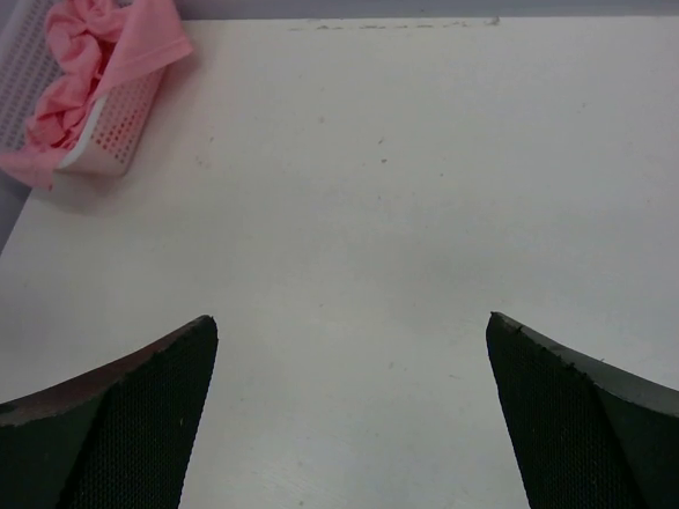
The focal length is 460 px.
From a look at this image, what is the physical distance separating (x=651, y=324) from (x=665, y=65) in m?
0.271

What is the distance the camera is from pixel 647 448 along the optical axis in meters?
0.067

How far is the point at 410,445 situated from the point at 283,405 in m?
0.138

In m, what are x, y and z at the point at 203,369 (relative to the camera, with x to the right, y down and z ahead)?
(-0.040, 0.034, 0.134)

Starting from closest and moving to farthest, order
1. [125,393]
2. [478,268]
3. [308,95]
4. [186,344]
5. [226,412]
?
[125,393] < [186,344] < [478,268] < [226,412] < [308,95]

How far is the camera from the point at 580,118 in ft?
1.528

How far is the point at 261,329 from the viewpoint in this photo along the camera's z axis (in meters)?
0.517

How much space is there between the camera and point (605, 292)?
0.407 metres

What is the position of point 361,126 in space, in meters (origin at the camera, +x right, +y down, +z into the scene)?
(0.027, -0.156, 0.556)

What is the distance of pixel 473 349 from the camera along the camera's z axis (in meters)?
0.431

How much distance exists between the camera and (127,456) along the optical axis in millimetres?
91

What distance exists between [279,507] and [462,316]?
0.262m

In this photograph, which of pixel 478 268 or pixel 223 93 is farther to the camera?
pixel 223 93

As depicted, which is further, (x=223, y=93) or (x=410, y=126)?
(x=223, y=93)

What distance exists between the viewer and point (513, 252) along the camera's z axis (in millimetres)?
447

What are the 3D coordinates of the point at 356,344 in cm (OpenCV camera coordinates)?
(1.8, 9.3, 47.3)

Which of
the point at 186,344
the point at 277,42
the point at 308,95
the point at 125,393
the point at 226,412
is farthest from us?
the point at 277,42

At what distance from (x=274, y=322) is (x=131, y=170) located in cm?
34.1

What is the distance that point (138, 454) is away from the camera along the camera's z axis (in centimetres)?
9.5

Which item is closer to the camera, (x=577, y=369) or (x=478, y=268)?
(x=577, y=369)

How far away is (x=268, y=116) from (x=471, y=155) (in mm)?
276

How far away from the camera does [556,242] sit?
0.436 m

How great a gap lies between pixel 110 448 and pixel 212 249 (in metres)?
0.507
